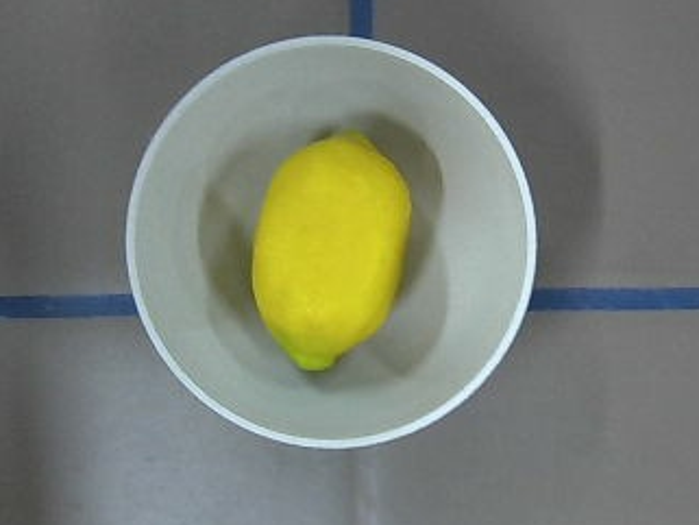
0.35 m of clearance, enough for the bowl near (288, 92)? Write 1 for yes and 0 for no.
1
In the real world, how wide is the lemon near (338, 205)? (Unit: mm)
57 mm
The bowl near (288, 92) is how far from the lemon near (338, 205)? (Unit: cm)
5.1 cm
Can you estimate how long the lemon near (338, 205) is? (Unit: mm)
96 mm
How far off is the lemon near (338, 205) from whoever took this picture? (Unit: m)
0.383 m
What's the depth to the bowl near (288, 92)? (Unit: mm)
392 mm
